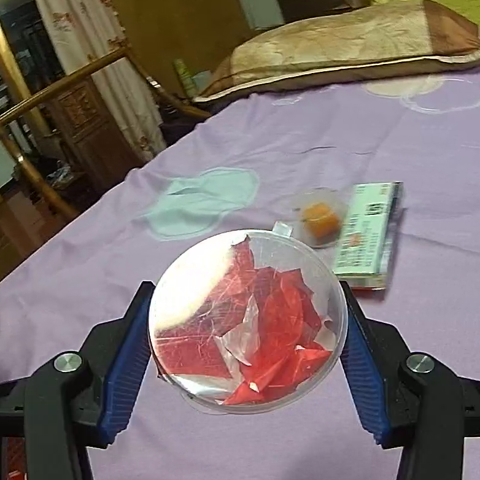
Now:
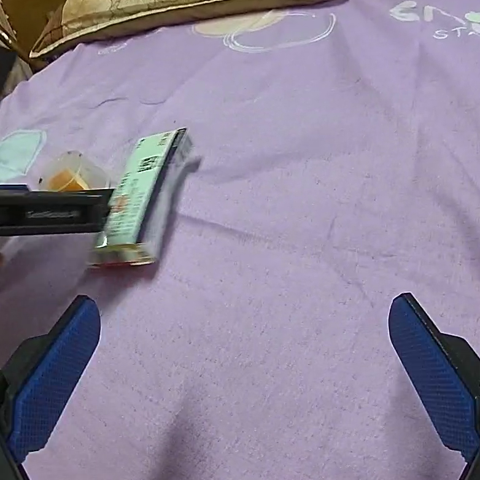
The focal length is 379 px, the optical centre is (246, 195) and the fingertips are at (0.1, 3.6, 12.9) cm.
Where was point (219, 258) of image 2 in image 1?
[444, 278]
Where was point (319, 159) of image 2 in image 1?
out of view
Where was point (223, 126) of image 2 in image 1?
[432, 176]
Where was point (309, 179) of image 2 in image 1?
out of view
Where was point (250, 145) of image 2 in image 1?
[454, 193]
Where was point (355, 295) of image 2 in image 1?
out of view
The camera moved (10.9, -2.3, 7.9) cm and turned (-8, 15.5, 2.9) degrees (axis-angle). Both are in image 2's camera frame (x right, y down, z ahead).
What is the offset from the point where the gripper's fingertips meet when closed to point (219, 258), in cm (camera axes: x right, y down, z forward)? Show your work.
In image 1: (444, 278)
Lens distortion: too large to triangulate
Depth by eye ≈ 21.2 cm
Right of the camera = (x - centre x) × depth / focal length = (219 - 246) × 21.2 / 379 = -1.5 cm
Down from the camera = (y - centre y) × depth / focal length = (258 - 195) × 21.2 / 379 = 3.5 cm
Offset = (right, down, depth) - fingertips = (-1.5, 3.5, 21.2) - (0.1, 3.6, 12.9) = (-1.6, -0.1, 8.3) cm
Between the fingers? no
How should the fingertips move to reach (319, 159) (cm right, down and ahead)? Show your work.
In image 1: out of view, so can't triangulate
Depth by eye ≈ 25.3 cm
Right of the camera = (x - centre x) × depth / focal length = (319 - 246) × 25.3 / 379 = 4.9 cm
Down from the camera = (y - centre y) × depth / focal length = (159 - 195) × 25.3 / 379 = -2.4 cm
Offset = (right, down, depth) - fingertips = (4.9, -2.4, 25.3) - (0.1, 3.6, 12.9) = (4.8, -6.0, 12.4) cm
Between the fingers? no
